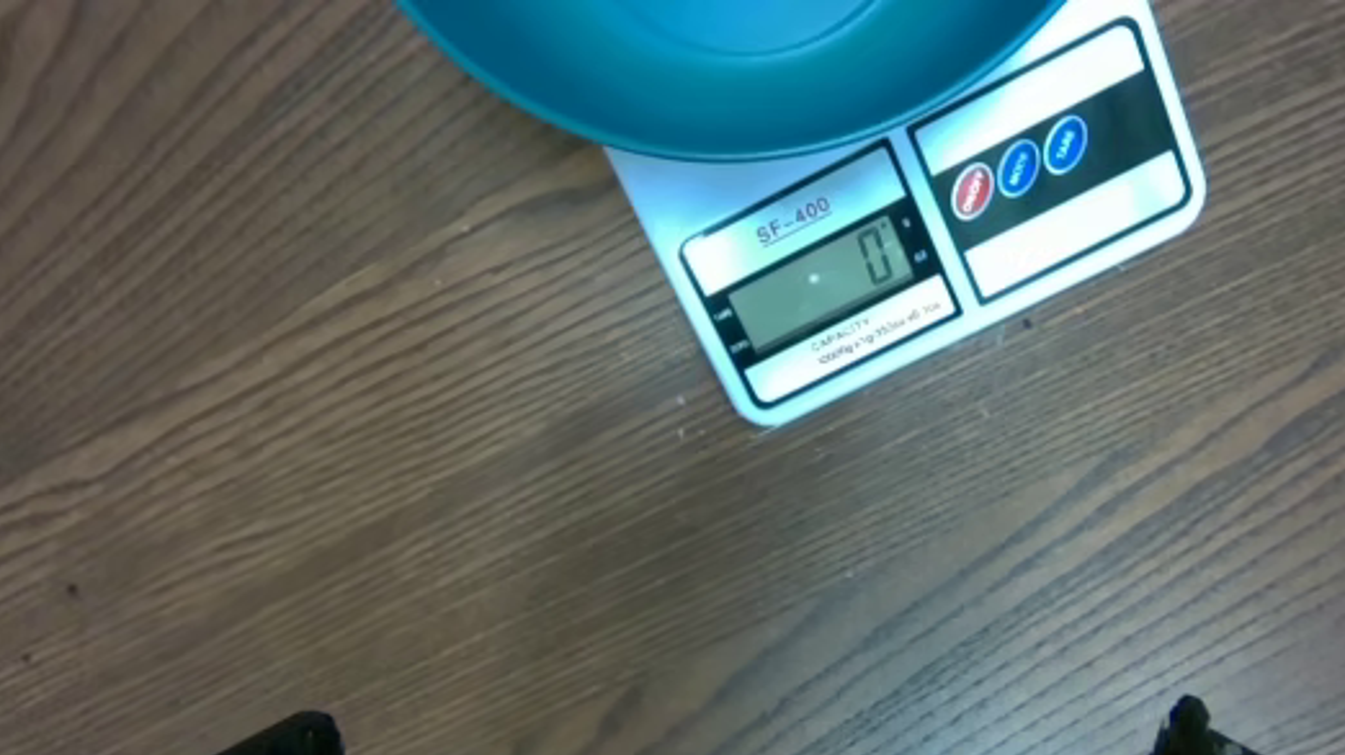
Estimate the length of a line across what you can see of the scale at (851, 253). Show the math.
True size ≈ 15.3 cm
Opposite edges: (678, 292), (1185, 128)
Apparent size = √((1185 - 678)² + (292 - 128)²) = 533 px
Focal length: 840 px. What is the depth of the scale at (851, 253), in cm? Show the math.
Depth = focal length · true size / apparent size = 840 · 15.3 / 533 = 24.1 cm
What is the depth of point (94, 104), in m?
0.266
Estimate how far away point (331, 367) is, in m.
0.277
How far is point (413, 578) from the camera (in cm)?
28.8
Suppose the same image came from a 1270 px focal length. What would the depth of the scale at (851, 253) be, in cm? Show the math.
Depth = focal length · true size / apparent size = 1270 · 15.3 / 533 = 36.5 cm
